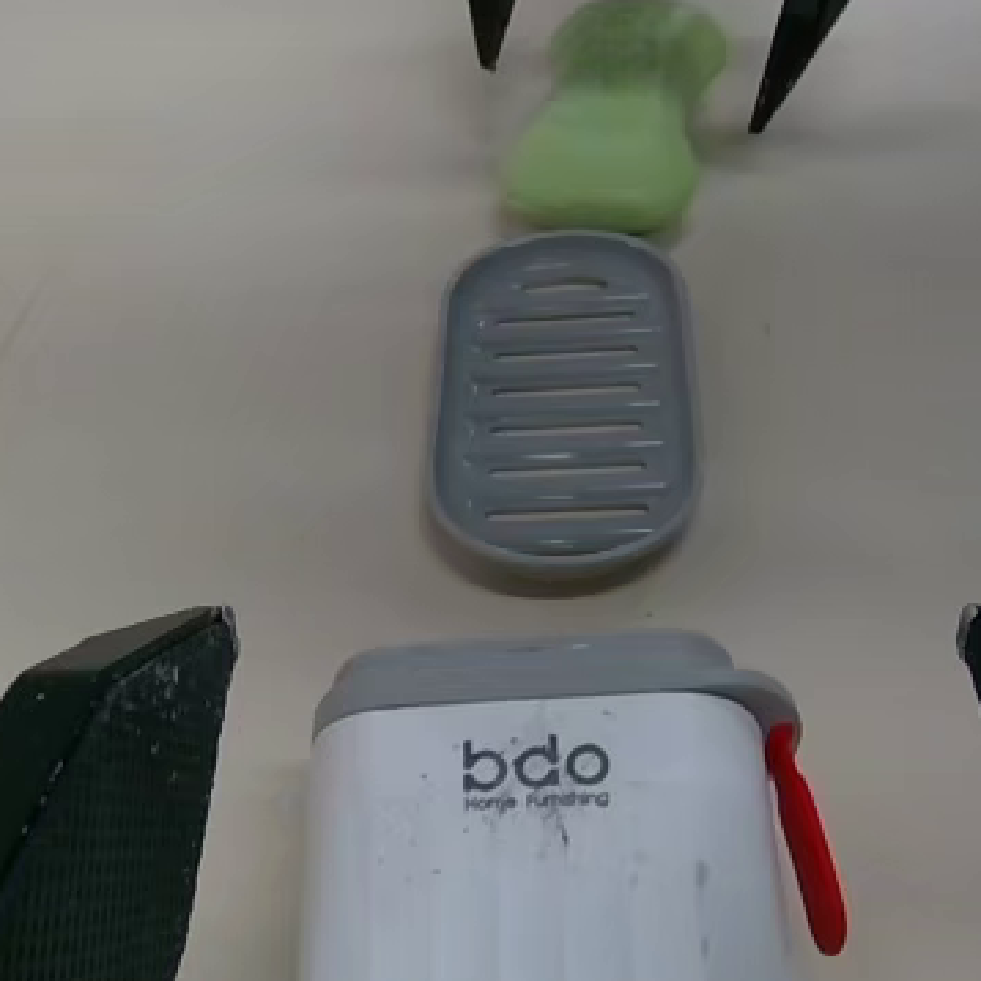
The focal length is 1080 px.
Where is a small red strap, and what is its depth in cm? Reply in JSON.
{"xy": [820, 886], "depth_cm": 15.3}
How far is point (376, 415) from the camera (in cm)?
23.7
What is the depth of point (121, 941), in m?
0.074
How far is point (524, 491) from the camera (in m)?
0.210
